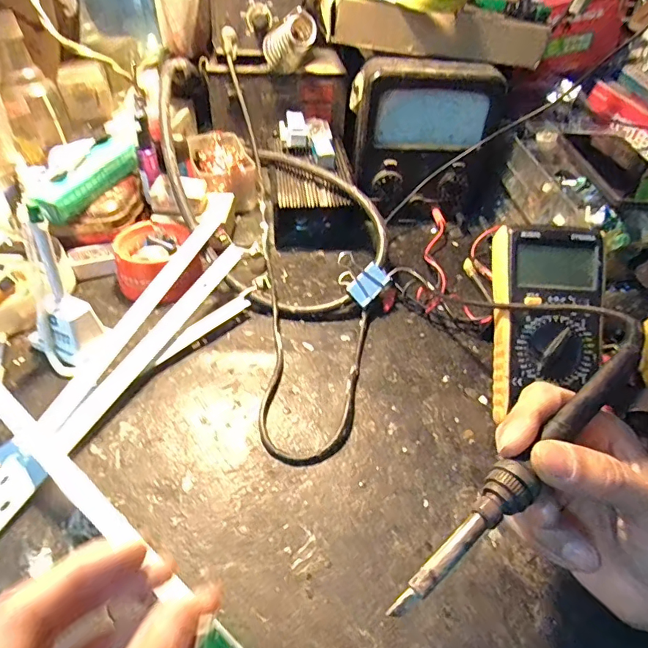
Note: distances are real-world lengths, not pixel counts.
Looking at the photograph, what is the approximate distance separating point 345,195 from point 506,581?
404 mm

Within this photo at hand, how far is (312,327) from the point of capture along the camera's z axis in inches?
18.13

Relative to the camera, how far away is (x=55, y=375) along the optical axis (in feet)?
1.297

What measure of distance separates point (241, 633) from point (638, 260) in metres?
0.439

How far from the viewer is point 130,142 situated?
1.782ft

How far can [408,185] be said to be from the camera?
570mm

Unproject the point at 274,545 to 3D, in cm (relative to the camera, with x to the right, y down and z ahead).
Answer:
(-3.3, 14.7, 30.6)

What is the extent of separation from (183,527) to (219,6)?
603 mm

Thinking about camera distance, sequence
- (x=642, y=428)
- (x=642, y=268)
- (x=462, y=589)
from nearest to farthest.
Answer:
1. (x=462, y=589)
2. (x=642, y=428)
3. (x=642, y=268)

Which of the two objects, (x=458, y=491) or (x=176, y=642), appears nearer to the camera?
(x=176, y=642)

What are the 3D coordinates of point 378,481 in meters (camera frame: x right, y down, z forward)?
(0.040, 0.118, 0.343)

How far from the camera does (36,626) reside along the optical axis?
165 millimetres

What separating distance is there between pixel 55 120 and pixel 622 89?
0.731 m

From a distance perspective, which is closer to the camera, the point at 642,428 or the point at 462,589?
the point at 462,589

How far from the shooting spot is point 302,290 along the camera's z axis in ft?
1.653

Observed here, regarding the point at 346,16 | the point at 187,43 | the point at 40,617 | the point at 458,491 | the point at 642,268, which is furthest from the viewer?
the point at 187,43

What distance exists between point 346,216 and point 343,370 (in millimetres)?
239

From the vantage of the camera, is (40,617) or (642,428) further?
(642,428)

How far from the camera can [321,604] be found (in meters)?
0.282

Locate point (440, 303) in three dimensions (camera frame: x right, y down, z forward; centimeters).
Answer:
(12.4, -2.2, 49.0)

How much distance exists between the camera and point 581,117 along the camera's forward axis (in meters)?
0.612

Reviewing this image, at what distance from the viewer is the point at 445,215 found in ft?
1.941

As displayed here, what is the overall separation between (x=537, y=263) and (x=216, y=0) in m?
0.513
